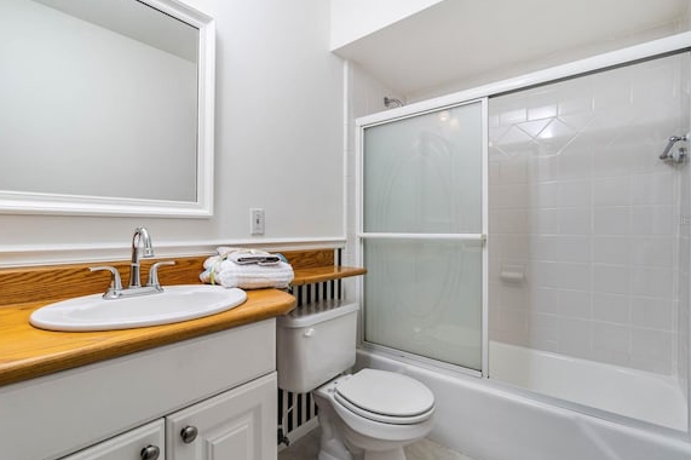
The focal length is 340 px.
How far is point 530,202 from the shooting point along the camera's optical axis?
223 centimetres

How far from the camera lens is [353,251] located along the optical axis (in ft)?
6.96

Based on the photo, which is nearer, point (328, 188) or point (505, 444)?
point (505, 444)

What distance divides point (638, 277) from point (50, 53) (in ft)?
9.27

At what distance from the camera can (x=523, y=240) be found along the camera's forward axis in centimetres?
226

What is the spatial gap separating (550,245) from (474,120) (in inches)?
41.0

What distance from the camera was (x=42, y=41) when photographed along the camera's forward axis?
3.28 ft

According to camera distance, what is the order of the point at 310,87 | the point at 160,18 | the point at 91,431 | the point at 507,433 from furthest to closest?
1. the point at 310,87
2. the point at 507,433
3. the point at 160,18
4. the point at 91,431

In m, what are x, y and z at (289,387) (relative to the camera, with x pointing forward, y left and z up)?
(1.37, 0.23, -0.64)

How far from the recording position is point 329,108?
1.98m

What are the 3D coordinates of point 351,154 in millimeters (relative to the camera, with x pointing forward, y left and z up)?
(2104, -36, 479)

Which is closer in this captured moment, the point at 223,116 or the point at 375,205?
the point at 223,116

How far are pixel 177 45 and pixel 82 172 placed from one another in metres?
0.62

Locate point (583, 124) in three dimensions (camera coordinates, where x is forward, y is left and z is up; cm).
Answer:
(205, -143, 64)

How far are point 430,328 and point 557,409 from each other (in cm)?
63

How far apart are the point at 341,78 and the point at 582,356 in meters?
2.23

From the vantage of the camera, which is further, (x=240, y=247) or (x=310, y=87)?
(x=310, y=87)

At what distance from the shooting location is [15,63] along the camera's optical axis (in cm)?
94

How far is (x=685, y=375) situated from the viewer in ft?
5.60

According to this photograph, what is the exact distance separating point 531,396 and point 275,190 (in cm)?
148

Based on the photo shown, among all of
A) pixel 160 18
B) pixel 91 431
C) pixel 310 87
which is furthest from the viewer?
pixel 310 87

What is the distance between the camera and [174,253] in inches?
50.0

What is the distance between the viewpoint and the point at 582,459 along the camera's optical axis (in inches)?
53.8
